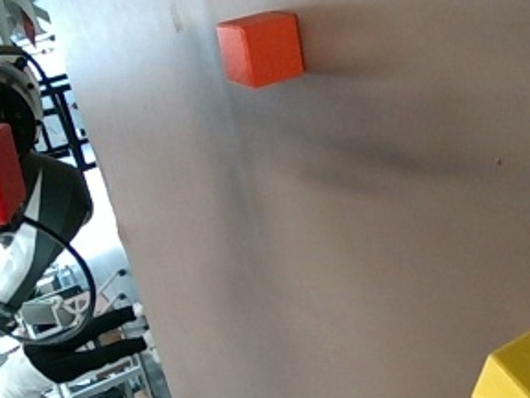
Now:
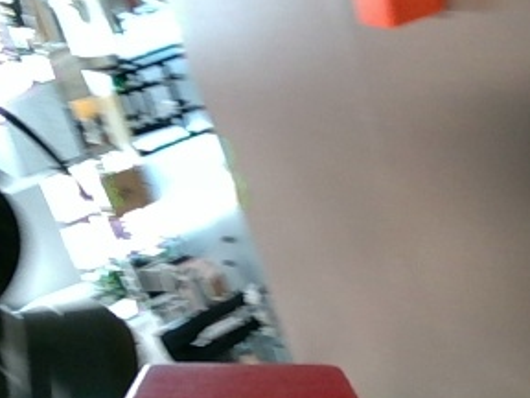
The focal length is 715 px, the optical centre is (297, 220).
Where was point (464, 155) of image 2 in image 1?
[322, 209]
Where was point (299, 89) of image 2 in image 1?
[178, 133]
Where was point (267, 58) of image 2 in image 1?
[150, 100]
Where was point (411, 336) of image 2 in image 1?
[278, 380]
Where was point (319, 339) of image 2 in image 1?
[197, 380]
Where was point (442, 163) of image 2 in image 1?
[303, 215]
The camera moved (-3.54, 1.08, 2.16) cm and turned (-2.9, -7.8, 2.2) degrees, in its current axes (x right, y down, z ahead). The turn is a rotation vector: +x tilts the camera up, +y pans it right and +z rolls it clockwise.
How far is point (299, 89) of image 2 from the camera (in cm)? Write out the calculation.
Same point in image 1: (178, 133)
Lens distortion: small
With the camera's turn undone = (178, 133) rotated by (2.9, 7.8, -2.2) degrees = (272, 100)
Parallax in x = 272 − 299 = -27 px
Pixels from centre = 272 − 297 = -25 px
Depth = (focal length × move right − pixels from centre × move ahead) ÷ parallax = (715 × (-3.54) − (-25) × 2.16) ÷ (-27) = (-2531.1 − (-54)) ÷ (-27) = -2477.1 ÷ (-27) = 91.7 cm
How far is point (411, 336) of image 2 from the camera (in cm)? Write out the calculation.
Same point in image 1: (278, 380)
Lens distortion: small
With the camera's turn undone = (278, 380) rotated by (2.9, 7.8, -2.2) degrees = (381, 342)
Parallax in x = 381 − 411 = -30 px
Pixels from centre = 381 − 297 = 84 px
Depth = (focal length × move right − pixels from centre × move ahead) ÷ parallax = (715 × (-3.54) − 84 × 2.16) ÷ (-30) = (-2531.1 − 181.44) ÷ (-30) = -2712.54 ÷ (-30) = 90.4 cm
